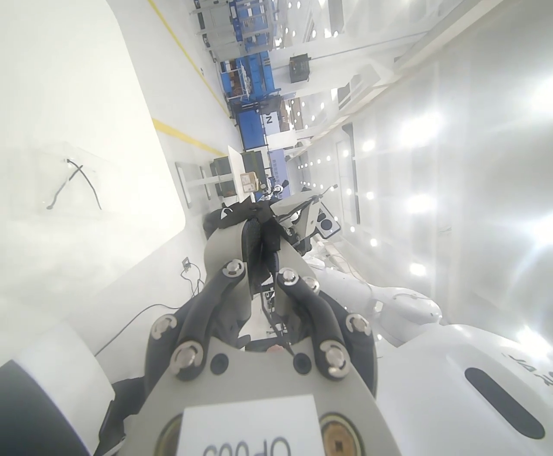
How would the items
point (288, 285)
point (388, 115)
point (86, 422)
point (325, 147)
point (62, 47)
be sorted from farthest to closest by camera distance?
point (325, 147)
point (388, 115)
point (86, 422)
point (62, 47)
point (288, 285)

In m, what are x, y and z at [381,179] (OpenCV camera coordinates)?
(2.864, -1.169, 4.767)

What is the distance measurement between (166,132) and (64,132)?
1.965 m

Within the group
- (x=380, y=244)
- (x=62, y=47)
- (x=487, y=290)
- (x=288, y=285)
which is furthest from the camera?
(x=380, y=244)

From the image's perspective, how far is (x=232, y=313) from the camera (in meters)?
0.090

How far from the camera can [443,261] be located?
3.636 metres

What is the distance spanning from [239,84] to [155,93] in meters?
4.021

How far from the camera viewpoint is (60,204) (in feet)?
0.909

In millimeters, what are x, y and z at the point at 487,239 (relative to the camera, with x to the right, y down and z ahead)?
(3435, 191, 2981)

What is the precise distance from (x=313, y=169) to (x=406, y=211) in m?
3.158

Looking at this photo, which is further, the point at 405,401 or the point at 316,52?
the point at 316,52

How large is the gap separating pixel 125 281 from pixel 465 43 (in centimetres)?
525.8

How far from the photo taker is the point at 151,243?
0.449m

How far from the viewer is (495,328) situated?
9.938ft

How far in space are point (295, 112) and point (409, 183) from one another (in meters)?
4.054

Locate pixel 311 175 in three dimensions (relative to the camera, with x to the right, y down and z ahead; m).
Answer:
(1.560, -1.743, 6.552)

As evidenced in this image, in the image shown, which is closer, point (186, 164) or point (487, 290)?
point (186, 164)

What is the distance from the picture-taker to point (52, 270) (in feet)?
0.826

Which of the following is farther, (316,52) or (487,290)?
(316,52)

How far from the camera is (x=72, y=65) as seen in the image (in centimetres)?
33.7

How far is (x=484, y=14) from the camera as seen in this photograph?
8.919ft

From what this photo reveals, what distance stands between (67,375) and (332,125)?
7.152 metres

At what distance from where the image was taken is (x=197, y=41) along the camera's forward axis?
3671mm
